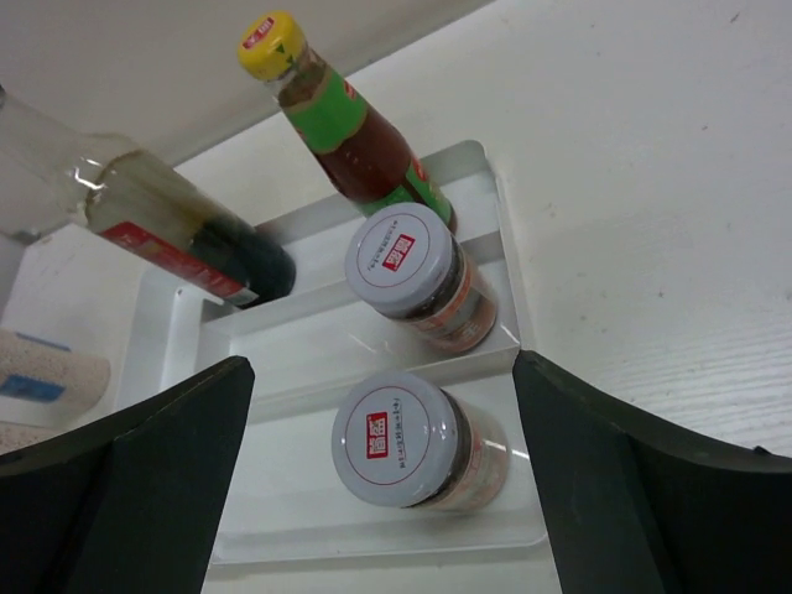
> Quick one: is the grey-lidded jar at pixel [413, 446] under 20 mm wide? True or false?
false
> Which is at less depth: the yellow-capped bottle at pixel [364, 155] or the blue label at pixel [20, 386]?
the yellow-capped bottle
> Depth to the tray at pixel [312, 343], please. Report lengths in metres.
0.390 m
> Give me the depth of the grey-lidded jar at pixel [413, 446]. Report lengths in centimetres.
21.4 cm
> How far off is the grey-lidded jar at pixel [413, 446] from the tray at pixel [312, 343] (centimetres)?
19.3 cm
